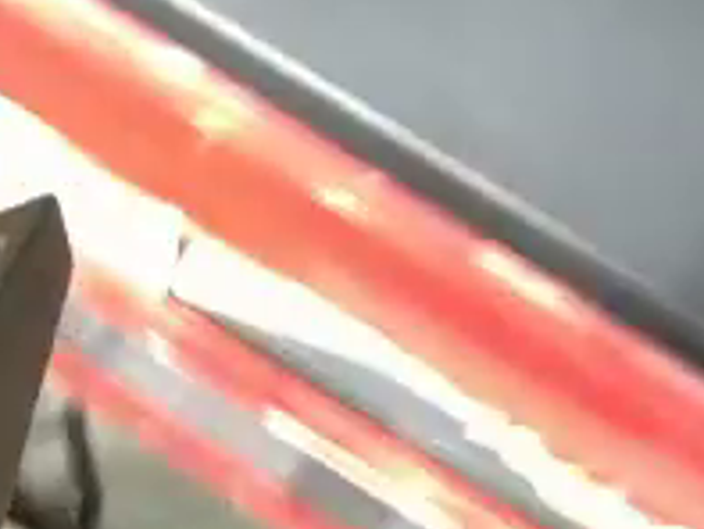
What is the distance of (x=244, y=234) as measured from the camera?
247 mm

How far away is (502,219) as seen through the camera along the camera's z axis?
8.90 inches

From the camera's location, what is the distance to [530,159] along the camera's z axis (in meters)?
0.230

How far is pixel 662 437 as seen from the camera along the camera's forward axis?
8.54 inches

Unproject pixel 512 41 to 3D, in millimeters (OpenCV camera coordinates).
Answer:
(33, -45, 237)

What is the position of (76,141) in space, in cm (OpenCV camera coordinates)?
(-5.7, -2.6, 25.5)

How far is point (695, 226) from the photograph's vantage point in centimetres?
22.7

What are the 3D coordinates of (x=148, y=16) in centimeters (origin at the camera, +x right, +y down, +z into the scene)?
(-3.9, -4.9, 23.8)

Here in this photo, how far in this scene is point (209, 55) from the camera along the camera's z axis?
0.235 metres

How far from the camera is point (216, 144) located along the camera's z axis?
235mm

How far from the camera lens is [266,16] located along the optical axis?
0.237 meters

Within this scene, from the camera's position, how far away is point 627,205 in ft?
0.746

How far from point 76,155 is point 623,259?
0.117m
